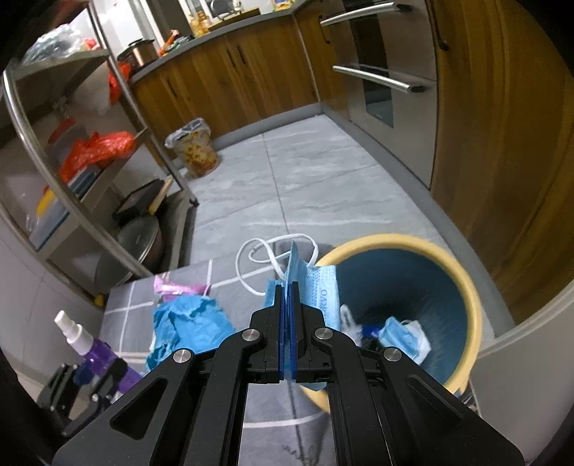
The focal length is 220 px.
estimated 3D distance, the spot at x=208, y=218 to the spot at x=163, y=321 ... 0.68 m
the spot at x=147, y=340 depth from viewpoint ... 0.34 m
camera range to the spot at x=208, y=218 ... 0.93 m
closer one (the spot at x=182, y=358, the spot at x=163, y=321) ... the spot at x=182, y=358
